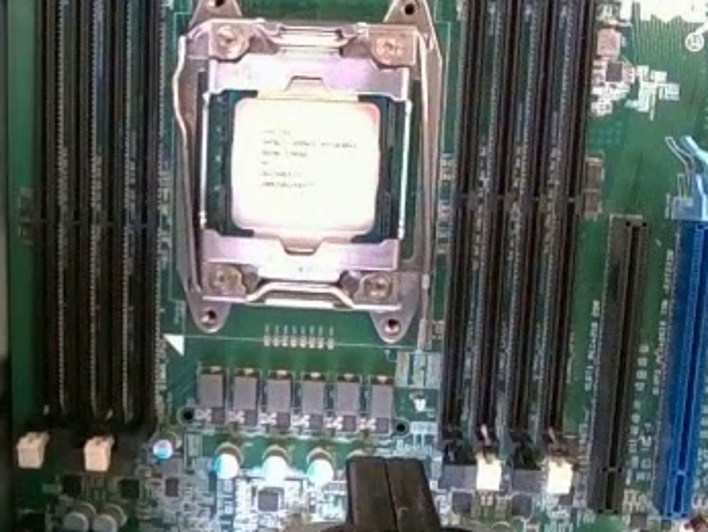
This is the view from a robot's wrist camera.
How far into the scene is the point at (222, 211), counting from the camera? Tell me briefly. 24.0 cm from the camera.
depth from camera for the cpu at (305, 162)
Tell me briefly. It's 23.4 cm away.
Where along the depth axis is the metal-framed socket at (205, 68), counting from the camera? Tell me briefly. Looks like 23.6 cm.
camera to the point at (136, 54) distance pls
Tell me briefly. Around 23.6 cm.
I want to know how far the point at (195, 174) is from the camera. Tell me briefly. 23.9 cm or so.
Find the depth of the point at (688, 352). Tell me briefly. Roughly 23.7 cm.
